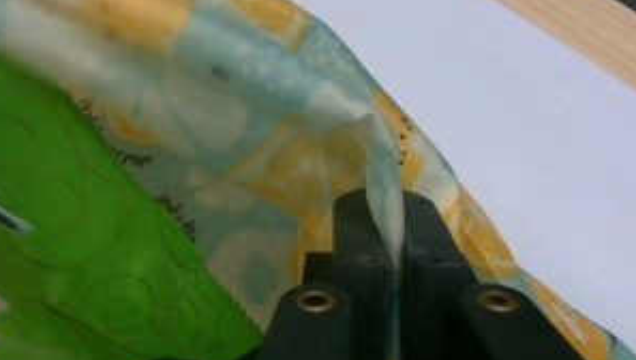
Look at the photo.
the spot at pixel 362,1 depth value:
27.7cm.
distance the spot at pixel 46,331 to the spot at pixel 58,311:
0.7cm.
range to the spot at pixel 290,232:
16.5cm.
